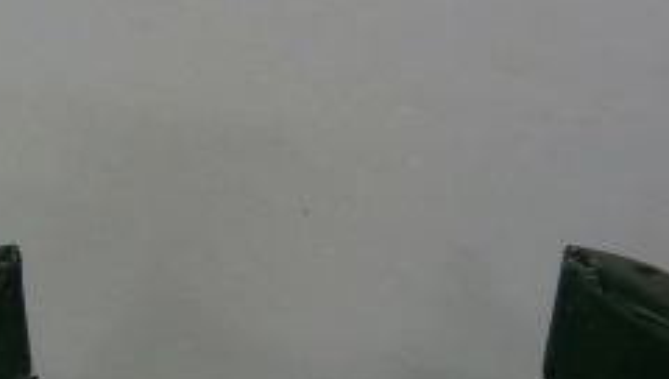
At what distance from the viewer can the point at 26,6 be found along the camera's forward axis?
16.8 cm

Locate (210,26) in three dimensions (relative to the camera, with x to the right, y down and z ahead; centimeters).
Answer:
(-3.6, -4.7, 17.5)

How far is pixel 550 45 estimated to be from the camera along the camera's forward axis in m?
0.194

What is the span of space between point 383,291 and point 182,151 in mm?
59

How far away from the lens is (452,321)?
136mm

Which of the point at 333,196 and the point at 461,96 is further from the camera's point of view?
the point at 461,96

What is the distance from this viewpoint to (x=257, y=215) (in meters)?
0.142

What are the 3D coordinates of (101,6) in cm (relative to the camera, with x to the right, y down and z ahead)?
(-6.8, -5.4, 17.3)

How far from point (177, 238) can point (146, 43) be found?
0.210 ft

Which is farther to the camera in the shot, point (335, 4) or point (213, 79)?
point (335, 4)

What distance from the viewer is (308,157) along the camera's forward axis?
154 mm

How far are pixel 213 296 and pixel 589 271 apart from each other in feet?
0.237

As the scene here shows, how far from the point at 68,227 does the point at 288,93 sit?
0.224ft

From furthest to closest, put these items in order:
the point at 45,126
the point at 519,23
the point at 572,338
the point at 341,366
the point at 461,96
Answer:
the point at 519,23
the point at 461,96
the point at 45,126
the point at 341,366
the point at 572,338

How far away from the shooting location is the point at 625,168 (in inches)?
6.74

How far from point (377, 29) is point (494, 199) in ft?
0.207

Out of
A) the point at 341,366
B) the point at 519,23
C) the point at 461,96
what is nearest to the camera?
the point at 341,366

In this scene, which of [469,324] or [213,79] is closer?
[469,324]

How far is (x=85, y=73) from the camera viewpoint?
0.157 metres

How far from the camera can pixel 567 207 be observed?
160 millimetres

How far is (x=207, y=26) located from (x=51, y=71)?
0.151ft

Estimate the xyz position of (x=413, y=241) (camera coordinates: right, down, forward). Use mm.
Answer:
(18, 12, 146)

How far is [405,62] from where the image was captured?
0.180m
